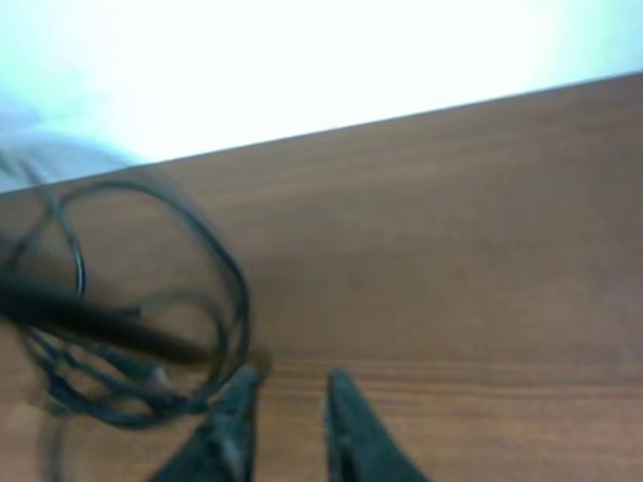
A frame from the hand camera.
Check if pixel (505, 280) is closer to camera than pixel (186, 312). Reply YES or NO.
YES
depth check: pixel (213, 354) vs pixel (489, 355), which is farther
Pixel (213, 354)
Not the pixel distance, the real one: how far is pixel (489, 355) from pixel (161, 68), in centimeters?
55.7 cm
